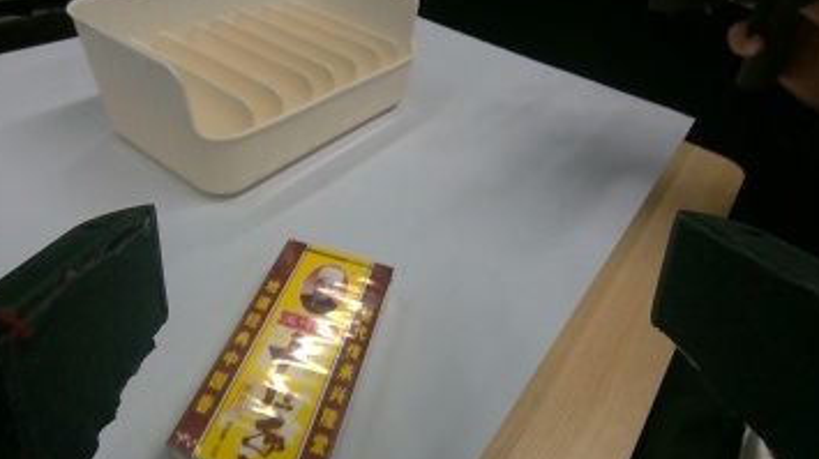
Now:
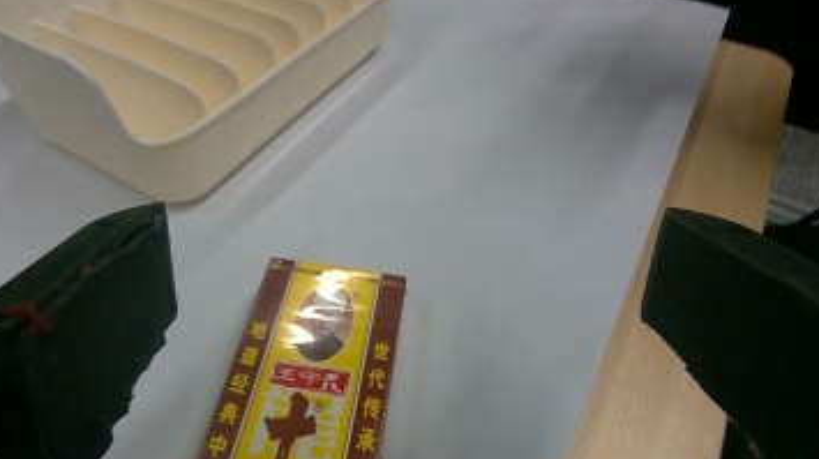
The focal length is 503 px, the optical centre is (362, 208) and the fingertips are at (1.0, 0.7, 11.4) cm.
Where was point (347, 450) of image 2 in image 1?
[330, 377]
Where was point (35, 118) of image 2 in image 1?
[113, 113]
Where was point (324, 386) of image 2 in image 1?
[318, 332]
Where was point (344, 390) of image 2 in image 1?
[334, 337]
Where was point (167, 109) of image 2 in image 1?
[224, 116]
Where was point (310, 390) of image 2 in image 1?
[306, 333]
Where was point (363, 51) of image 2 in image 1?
[384, 104]
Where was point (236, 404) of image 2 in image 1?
[248, 333]
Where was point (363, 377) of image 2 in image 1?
[350, 329]
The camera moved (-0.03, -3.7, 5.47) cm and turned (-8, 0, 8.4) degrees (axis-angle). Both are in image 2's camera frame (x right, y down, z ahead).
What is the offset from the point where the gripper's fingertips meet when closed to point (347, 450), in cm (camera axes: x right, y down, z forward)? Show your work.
In image 1: (330, 377)
Lens distortion: small
Without the rotation = (330, 377) rotated by (8, 0, -8.4) degrees = (350, 305)
Parallax in y = 305 - 450 = -145 px
Pixels from centre = 305 - 208 = 97 px
Depth = (focal length × move down - pixels from centre × move ahead) / parallax = (503 × (-3.7) - 97 × 5.47) / (-145) = (-1861.1 - 530.59) / (-145) = -2391.69 / (-145) = 16.5 cm
Right of the camera = (x - centre x) × depth / focal length = (347 - 362) × 16.5 / 503 = -0.5 cm
Down from the camera = (y - centre y) × depth / focal length = (450 - 208) × 16.5 / 503 = 7.9 cm
Offset = (right, down, depth) - fingertips = (-0.5, 7.9, 16.5) - (1.0, 0.7, 11.4) = (-1.5, 7.2, 5.1) cm
Between the fingers? no
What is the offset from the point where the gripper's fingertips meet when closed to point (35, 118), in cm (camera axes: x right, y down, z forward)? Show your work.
In image 1: (113, 113)
Lens distortion: small
Without the rotation = (113, 113) rotated by (8, 0, -8.4) degrees = (88, 77)
Parallax in x = 88 - 35 = 53 px
Pixels from centre = 88 - 362 = -274 px
Depth = (focal length × move right - pixels from centre × move ahead) / parallax = (503 × (-0.03) - (-274) × 5.47) / 53 = (-15.09 - (-1498.78)) / 53 = 1483.69 / 53 = 28.0 cm
Right of the camera ≈ -18.4 cm
Down from the camera ≈ -5.0 cm
Offset = (right, down, depth) - fingertips = (-18.4, -5.0, 28.0) - (1.0, 0.7, 11.4) = (-19.4, -5.7, 16.6) cm
Between the fingers? no
